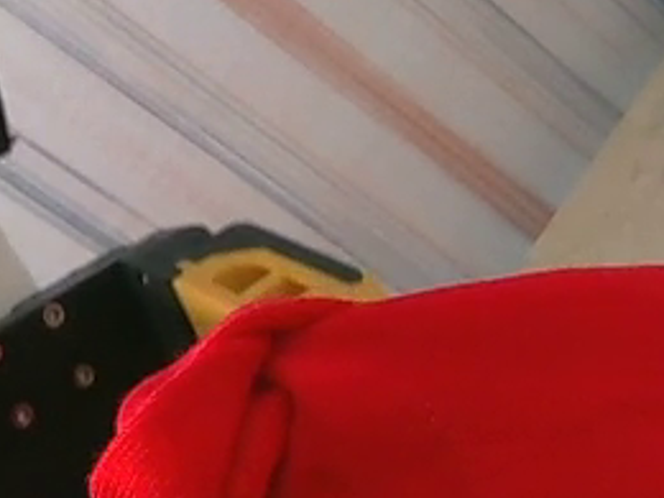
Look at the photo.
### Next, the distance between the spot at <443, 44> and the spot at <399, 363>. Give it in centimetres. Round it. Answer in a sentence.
The segment joining the spot at <443, 44> and the spot at <399, 363> has a length of 78 cm.

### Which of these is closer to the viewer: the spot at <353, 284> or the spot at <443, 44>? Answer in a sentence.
Between the spot at <443, 44> and the spot at <353, 284>, the nearer to the camera turns out to be the spot at <353, 284>.

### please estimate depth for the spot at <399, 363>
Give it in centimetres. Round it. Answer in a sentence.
The estimated depth of the spot at <399, 363> from the camera is 9 cm.

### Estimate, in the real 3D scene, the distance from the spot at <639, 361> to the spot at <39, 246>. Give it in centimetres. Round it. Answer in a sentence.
The Euclidean distance from the spot at <639, 361> to the spot at <39, 246> measures 72 cm.

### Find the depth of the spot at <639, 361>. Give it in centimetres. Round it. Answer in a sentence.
Measured from the camera, the spot at <639, 361> is 10 cm away.

